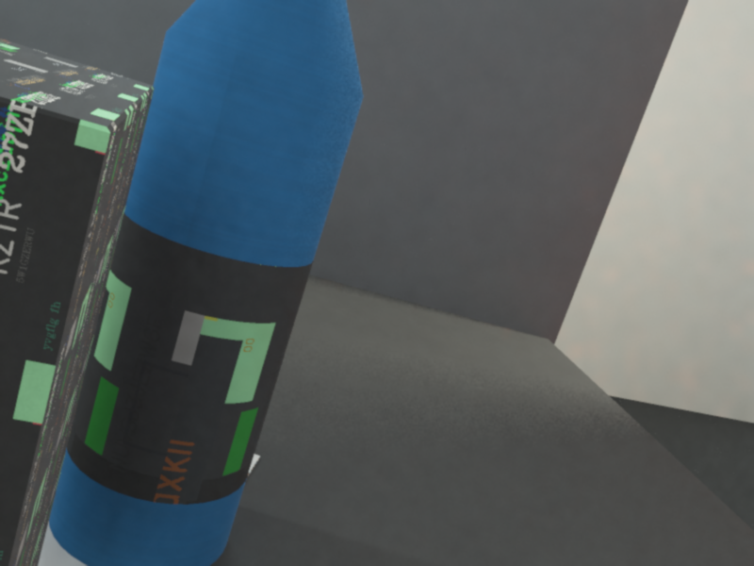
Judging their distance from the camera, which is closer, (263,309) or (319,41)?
(319,41)

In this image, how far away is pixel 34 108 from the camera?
0.130 meters

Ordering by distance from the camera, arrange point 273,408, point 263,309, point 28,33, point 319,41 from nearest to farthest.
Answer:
1. point 319,41
2. point 263,309
3. point 273,408
4. point 28,33

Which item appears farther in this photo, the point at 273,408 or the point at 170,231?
the point at 273,408

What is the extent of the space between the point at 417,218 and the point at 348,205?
93mm

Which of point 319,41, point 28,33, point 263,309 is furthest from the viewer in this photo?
point 28,33

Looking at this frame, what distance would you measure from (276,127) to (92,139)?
16.5 cm

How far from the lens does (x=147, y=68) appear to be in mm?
893

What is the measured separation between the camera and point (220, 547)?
0.367m

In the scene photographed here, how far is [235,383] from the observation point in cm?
32.6

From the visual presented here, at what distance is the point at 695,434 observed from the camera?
344.7cm

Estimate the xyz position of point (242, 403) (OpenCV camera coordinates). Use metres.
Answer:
(-0.060, 0.053, 0.334)

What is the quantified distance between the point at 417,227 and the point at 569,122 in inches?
9.60

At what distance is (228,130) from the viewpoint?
11.50 inches

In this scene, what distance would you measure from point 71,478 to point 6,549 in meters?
0.200

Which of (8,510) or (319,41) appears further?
(319,41)

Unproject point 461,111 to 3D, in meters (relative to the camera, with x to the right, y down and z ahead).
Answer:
(0.108, -0.219, 0.964)

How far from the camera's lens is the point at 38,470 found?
0.170 meters

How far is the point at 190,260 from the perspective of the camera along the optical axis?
30.4 cm

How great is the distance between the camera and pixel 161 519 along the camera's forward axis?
0.333 m

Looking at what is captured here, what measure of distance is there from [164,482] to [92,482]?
0.033 m

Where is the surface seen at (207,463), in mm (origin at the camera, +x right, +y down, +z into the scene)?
(-75, 80, 334)

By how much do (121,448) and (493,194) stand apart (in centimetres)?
75.1
